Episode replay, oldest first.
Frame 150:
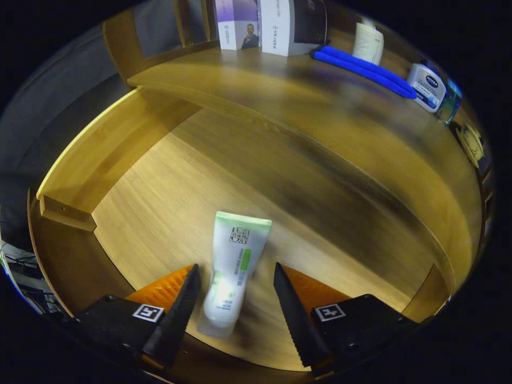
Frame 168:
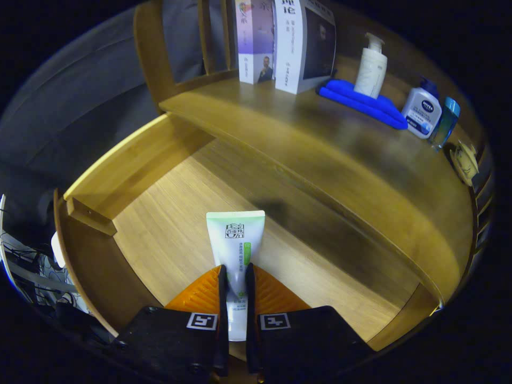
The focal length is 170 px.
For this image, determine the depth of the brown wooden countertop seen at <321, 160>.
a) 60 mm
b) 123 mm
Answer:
b)
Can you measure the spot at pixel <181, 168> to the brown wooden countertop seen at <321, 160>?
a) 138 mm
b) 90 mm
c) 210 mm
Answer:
c)
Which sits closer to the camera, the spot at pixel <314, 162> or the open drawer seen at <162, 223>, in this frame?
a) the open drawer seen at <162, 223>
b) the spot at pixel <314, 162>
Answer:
b)
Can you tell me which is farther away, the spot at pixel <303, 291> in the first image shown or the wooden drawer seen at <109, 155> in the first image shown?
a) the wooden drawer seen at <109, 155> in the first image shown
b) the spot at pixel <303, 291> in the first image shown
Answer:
a)
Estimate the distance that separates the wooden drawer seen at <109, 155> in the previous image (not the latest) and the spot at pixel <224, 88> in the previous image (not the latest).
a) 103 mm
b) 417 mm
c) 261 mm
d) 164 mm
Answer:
d)
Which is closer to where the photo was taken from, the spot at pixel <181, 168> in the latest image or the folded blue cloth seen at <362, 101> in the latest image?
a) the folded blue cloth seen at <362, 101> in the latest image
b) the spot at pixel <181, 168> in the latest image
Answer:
a)
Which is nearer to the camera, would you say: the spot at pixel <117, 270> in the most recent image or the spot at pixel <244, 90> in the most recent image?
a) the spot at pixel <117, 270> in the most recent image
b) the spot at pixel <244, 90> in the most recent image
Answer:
a)
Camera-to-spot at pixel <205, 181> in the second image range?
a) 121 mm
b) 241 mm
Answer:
b)
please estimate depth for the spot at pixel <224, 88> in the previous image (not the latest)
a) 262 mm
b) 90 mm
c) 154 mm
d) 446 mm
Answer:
b)
